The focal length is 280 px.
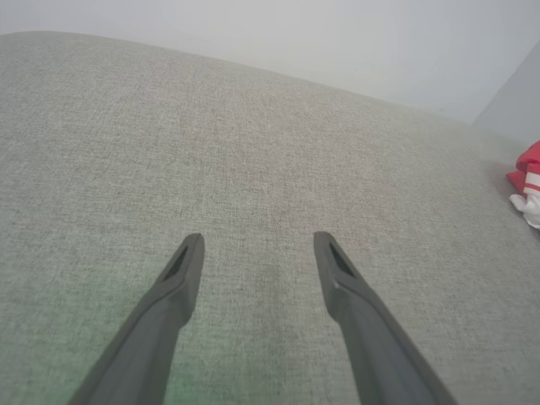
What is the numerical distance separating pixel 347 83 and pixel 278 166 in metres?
0.446

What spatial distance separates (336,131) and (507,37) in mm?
555

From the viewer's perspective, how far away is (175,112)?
218 mm

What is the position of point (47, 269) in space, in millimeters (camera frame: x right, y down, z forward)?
(-99, 30, 119)

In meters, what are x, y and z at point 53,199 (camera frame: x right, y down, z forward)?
(-0.115, -0.002, 0.141)

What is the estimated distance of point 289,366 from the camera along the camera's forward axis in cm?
12.2

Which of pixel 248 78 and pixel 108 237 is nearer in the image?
pixel 108 237

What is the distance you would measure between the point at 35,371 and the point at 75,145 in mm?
128

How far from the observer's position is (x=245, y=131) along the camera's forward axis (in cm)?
22.1

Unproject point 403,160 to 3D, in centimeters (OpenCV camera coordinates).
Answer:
(11.8, -3.7, 24.7)

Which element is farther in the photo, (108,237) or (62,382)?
(108,237)

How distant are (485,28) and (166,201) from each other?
678 millimetres

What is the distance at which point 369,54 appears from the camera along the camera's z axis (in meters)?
0.526

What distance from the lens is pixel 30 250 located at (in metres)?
0.122

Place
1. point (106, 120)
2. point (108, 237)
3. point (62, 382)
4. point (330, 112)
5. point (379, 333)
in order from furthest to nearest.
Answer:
point (330, 112)
point (106, 120)
point (108, 237)
point (62, 382)
point (379, 333)

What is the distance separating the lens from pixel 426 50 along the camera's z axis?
53.1 cm

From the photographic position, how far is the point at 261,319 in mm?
130

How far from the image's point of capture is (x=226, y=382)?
0.371 feet

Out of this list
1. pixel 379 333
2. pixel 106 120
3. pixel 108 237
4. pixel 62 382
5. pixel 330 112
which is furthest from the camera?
pixel 330 112

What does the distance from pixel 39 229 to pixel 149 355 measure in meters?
0.112

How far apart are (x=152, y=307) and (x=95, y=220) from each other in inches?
3.68

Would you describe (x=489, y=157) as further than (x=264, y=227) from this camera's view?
Yes

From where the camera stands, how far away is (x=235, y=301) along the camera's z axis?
0.433ft
